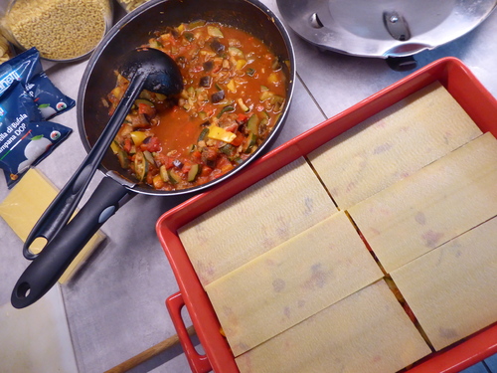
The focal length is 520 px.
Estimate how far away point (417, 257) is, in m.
0.50
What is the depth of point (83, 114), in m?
0.55
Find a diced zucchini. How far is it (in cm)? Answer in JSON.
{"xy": [140, 165], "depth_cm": 56.9}
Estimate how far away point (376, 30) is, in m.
0.58
